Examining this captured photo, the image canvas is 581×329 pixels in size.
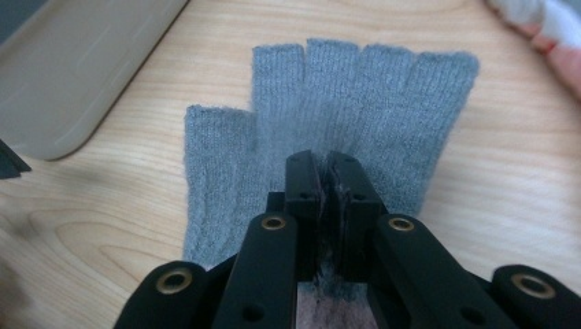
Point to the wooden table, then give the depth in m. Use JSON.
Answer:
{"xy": [520, 178], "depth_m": 0.138}

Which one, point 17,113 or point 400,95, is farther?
point 17,113

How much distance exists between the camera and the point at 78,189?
0.194 m

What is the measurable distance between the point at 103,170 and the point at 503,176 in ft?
0.762

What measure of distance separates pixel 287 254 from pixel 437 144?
67mm

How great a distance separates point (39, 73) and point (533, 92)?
27.8cm

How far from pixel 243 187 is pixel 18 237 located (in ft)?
0.588

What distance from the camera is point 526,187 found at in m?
0.135

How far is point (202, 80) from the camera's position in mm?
220

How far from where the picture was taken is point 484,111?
6.24 inches

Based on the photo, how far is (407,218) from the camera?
72 mm

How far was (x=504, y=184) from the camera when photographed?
13.8cm

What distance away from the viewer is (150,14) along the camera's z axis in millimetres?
237

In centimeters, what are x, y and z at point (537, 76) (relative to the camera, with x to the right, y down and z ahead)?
(13.6, -4.8, 16.2)

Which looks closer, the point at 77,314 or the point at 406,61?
the point at 406,61

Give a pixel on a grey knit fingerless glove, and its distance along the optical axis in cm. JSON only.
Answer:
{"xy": [343, 103], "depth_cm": 10.6}

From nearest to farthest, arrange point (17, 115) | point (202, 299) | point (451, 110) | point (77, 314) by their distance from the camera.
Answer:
point (202, 299) < point (451, 110) < point (77, 314) < point (17, 115)

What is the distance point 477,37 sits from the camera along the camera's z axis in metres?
0.184

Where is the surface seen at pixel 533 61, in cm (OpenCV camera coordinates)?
(13.8, -5.8, 16.7)
